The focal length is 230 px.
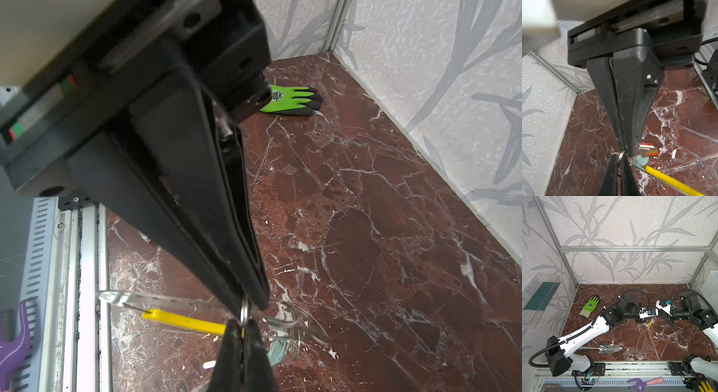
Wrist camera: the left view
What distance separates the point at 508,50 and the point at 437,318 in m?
0.454

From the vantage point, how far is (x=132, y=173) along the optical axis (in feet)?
0.224

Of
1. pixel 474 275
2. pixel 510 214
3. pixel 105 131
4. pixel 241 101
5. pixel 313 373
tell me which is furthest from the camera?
pixel 510 214

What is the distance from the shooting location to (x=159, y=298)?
361 mm

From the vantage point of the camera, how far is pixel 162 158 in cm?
6.9

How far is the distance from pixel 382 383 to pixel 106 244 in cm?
48.0

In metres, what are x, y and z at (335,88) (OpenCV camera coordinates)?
(0.209, -0.286, 0.692)

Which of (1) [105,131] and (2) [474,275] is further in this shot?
(2) [474,275]

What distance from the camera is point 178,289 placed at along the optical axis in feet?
1.224

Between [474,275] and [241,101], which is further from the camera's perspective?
[474,275]

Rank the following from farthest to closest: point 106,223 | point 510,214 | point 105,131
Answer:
point 510,214, point 106,223, point 105,131

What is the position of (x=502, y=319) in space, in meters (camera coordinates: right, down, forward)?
(0.389, 0.188, 0.421)

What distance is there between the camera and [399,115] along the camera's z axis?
26.07 inches

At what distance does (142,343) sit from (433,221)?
0.566 meters

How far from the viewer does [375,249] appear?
1.491ft

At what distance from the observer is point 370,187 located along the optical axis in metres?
0.526

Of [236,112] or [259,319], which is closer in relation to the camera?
[236,112]

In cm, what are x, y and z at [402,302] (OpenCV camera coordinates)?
(23.2, 16.6, 41.2)

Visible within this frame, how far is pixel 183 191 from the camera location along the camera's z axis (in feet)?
0.236

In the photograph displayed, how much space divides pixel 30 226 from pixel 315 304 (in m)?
0.522

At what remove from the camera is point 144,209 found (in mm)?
72

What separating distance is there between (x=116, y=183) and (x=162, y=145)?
0.019 m

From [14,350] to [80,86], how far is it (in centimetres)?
42.3
